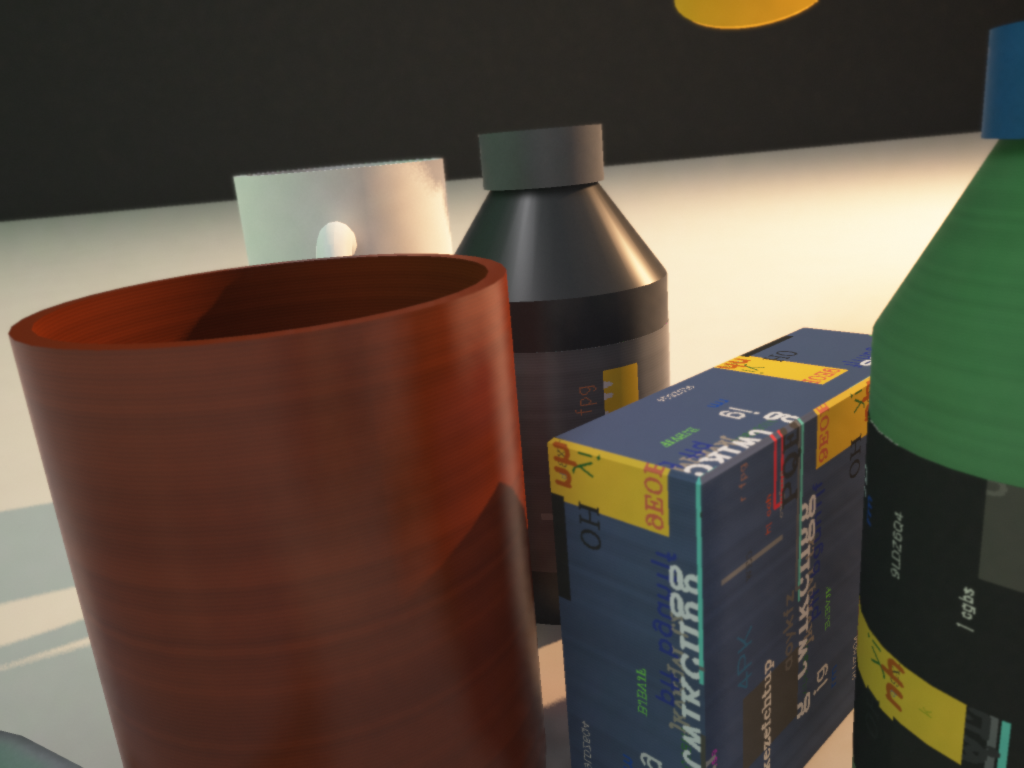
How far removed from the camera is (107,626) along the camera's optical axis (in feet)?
0.389

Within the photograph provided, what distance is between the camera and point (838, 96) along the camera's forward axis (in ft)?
9.698

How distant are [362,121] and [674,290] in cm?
231.2

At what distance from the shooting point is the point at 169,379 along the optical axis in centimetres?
10.0

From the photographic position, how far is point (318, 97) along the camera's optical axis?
8.679ft

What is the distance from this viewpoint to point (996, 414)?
93 millimetres

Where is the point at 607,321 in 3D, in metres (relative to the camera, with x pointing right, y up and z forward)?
(0.022, 0.014, 0.184)

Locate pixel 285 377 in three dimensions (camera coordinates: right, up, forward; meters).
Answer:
(-0.028, 0.001, 0.102)

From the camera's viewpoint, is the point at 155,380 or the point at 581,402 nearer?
the point at 155,380

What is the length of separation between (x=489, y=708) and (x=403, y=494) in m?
0.043

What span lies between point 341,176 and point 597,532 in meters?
0.158

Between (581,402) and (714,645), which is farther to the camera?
(581,402)

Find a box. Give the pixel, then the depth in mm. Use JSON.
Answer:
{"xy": [716, 561], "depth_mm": 118}

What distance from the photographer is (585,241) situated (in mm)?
186

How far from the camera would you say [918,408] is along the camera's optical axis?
0.336 feet

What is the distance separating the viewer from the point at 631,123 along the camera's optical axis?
284.9cm

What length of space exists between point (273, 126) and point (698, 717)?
109.90 inches
